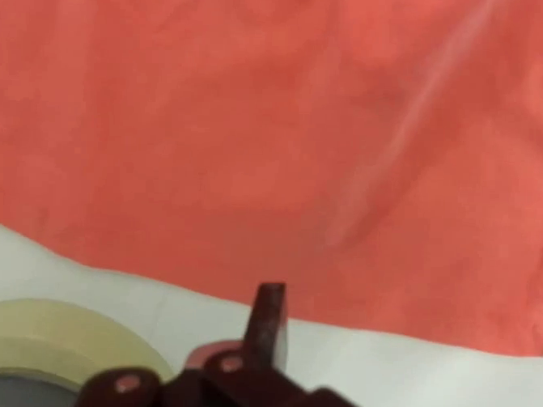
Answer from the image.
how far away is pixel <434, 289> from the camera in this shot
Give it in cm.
About 23.5 cm from the camera.
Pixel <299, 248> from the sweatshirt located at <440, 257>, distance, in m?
Around 0.056 m, point to point.
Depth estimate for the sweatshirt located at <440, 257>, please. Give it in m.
It's roughly 0.228 m from the lens.
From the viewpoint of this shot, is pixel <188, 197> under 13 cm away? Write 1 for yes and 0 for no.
0
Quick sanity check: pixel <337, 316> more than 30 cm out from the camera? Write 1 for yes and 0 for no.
0
